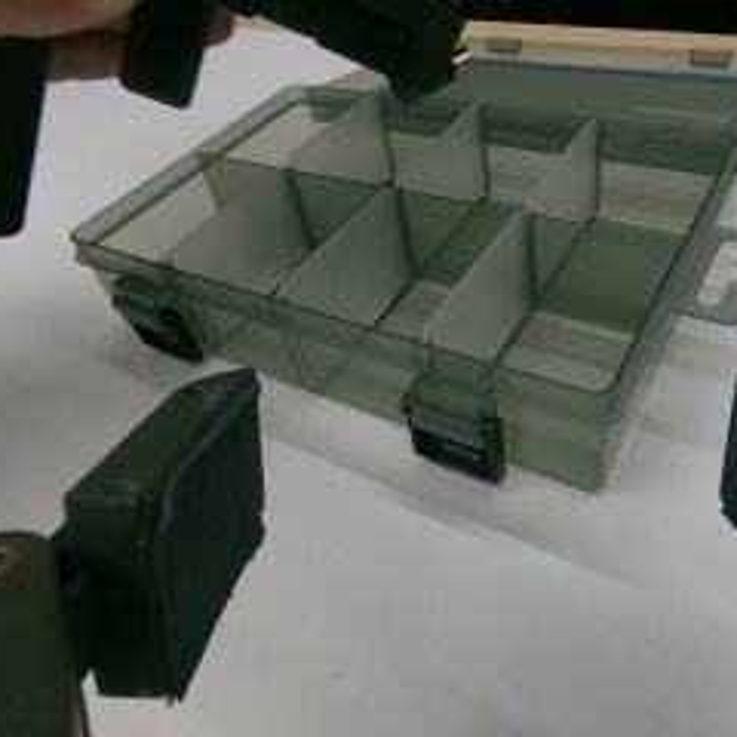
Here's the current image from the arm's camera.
What's the black latch at (456, 428)'s width? Measure in inches. 1.0 inches.
i need the depth for the black latch at (456, 428)
Measure in inches. 6.7 inches.
